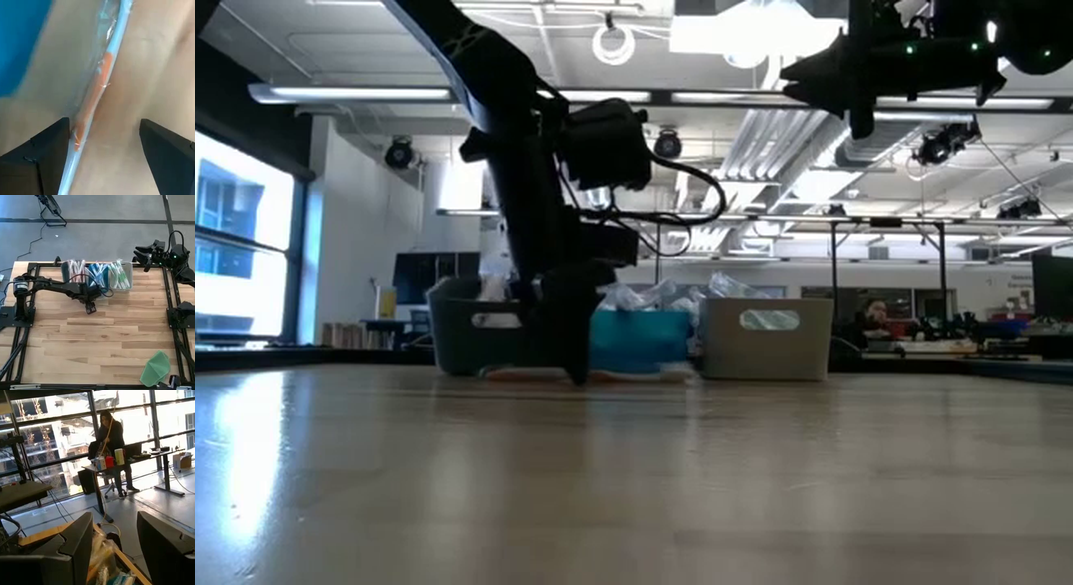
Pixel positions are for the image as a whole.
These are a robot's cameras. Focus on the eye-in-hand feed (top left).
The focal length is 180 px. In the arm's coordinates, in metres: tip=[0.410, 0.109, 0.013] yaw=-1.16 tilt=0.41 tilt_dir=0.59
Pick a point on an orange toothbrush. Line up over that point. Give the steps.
Orange toothbrush: pixel (91, 105)
Where the gripper would land: (106, 129)
Gap right in the image ≈ -0.009 m
Gap up in the image ≈ 0.015 m
Image right, in the arm's axes = (cos(yaw), sin(yaw)) = (cos(-1.16), sin(-1.16)) = (0.399, -0.917)
Image up, in the arm's axes = (-sin(yaw), cos(yaw)) = (0.917, 0.399)
Move = gap right · image right + gap up · image up = -0.009 · (0.399, -0.917) + 0.015 · (0.917, 0.399) = (0.010, 0.014) m
Target = tip + move = (0.410, 0.109) + (0.010, 0.014) = (0.420, 0.123) m
Distance to move = √(0.010² + 0.014²) = 0.017 m
Lined up before the move (within 0.02 m)? 0.017 < 0.02, so yes
